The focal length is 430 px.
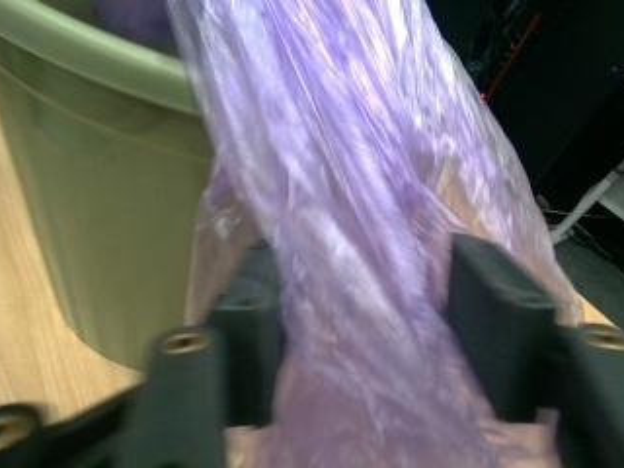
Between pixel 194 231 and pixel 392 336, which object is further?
pixel 194 231

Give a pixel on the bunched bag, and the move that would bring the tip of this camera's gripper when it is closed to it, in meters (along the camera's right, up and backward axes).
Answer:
(348, 147), offset (-0.004, 0.030, -0.001)

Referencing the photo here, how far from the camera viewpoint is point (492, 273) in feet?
0.268

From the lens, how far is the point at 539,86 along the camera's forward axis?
5.471 feet

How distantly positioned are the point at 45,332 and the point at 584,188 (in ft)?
6.619

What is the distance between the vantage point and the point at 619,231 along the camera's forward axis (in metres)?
1.822

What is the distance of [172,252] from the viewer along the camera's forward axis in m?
0.171

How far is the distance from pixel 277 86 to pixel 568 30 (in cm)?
190.0

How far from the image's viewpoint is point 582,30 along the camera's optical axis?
1.496 meters

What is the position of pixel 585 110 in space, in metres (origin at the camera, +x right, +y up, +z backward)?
(0.959, 0.433, -1.431)

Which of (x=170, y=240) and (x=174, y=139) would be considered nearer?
(x=174, y=139)

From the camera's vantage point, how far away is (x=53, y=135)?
0.138 meters

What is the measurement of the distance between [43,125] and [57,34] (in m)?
0.044

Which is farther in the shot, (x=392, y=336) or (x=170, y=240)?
(x=170, y=240)

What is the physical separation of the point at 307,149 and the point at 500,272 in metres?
0.054

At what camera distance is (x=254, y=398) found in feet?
0.248

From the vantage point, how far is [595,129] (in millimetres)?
1539

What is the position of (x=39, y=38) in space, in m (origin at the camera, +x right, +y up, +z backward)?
(-0.065, 0.047, -0.104)
